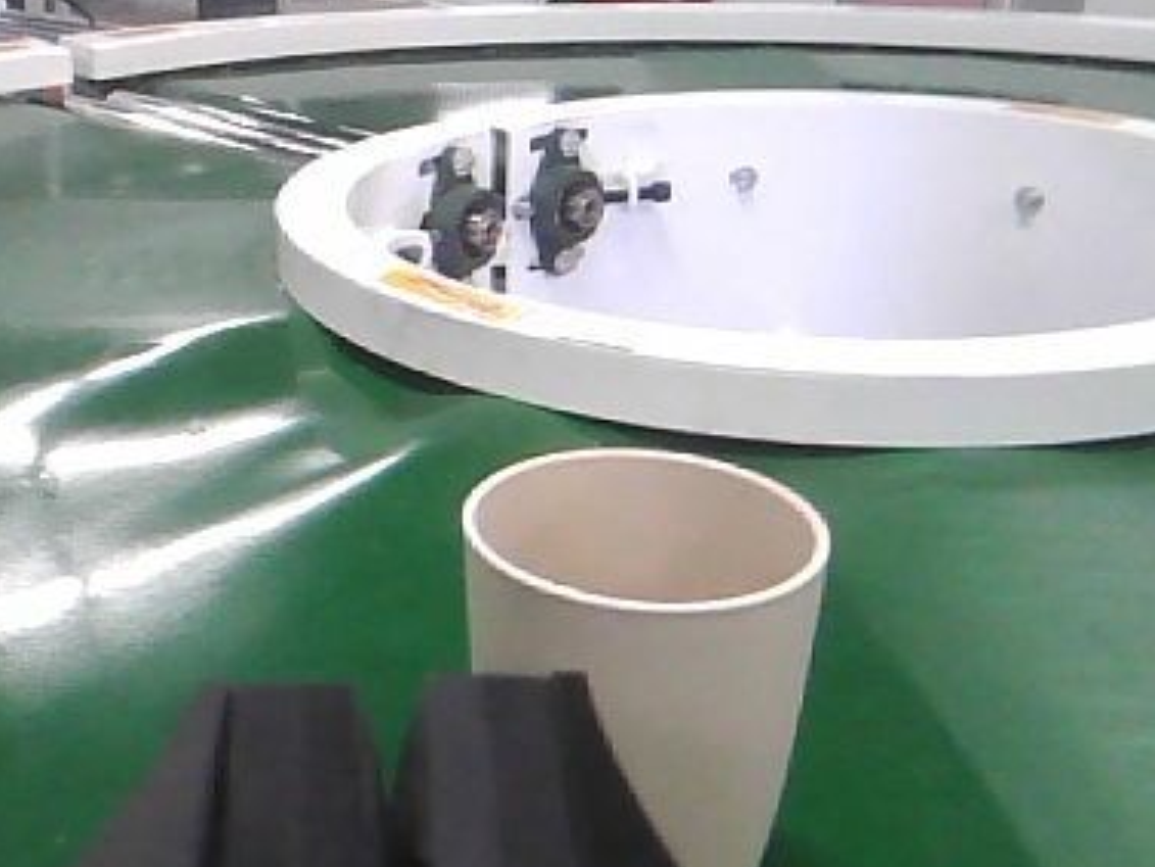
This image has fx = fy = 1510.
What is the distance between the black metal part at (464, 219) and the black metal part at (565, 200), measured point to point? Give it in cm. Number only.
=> 10.8
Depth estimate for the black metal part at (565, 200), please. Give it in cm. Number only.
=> 107.1
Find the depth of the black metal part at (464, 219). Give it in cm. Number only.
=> 99.6
